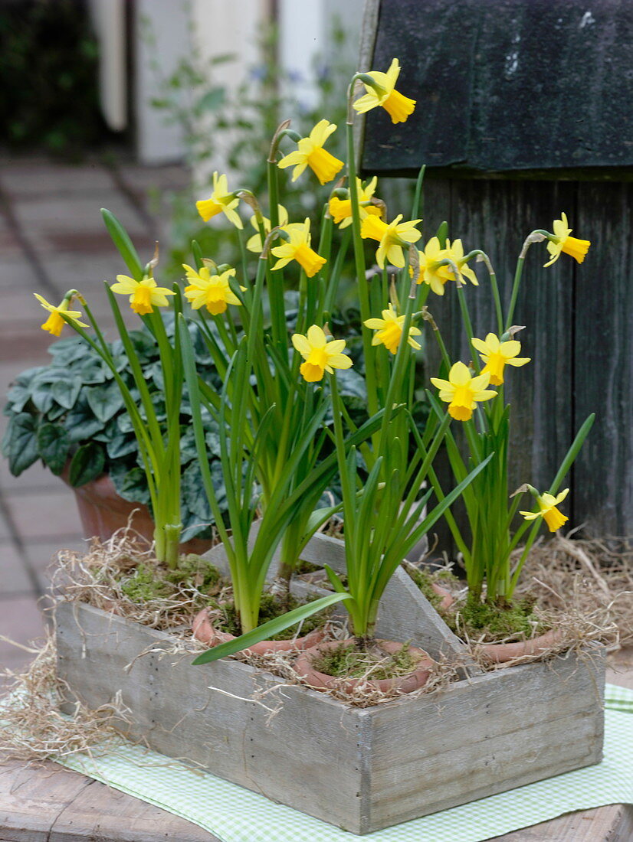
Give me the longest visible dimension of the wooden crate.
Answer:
0.42 m.
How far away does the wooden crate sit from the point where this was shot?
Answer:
1.29 m.
